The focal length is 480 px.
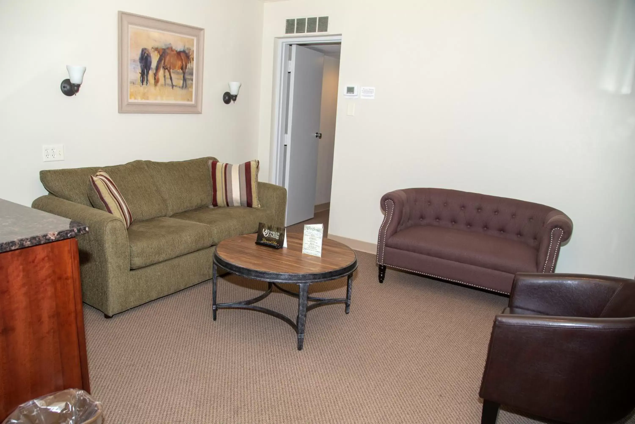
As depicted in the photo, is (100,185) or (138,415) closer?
(138,415)

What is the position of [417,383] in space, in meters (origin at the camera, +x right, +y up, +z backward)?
(0.54, -0.91, -2.54)

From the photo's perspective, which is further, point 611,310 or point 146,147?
point 146,147

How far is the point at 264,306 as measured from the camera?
11.2 ft

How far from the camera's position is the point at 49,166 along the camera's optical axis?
3439mm

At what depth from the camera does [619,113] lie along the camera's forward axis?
12.0 ft

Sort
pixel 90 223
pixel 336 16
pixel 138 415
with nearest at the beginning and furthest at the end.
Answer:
pixel 138 415 < pixel 90 223 < pixel 336 16

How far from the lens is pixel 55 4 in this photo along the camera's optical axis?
329 cm

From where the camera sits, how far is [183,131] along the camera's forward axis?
4.52 m

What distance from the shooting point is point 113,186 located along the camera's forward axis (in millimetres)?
3369

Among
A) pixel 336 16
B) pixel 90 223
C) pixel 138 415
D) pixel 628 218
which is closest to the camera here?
pixel 138 415

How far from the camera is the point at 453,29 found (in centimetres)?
418

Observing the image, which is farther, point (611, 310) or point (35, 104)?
point (35, 104)

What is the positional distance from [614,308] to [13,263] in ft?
8.04

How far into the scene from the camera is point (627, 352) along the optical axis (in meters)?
1.82

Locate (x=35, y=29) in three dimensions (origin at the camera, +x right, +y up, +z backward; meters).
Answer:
(-1.90, 1.22, -3.21)

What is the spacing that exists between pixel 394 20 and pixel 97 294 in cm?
344

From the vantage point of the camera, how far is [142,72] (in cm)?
399

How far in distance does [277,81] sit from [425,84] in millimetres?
1742

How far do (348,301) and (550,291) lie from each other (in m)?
1.33

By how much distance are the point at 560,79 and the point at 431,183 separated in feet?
4.43

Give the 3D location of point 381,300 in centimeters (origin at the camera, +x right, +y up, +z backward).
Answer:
(49, -67, -362)

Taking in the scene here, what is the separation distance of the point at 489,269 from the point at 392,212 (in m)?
0.86
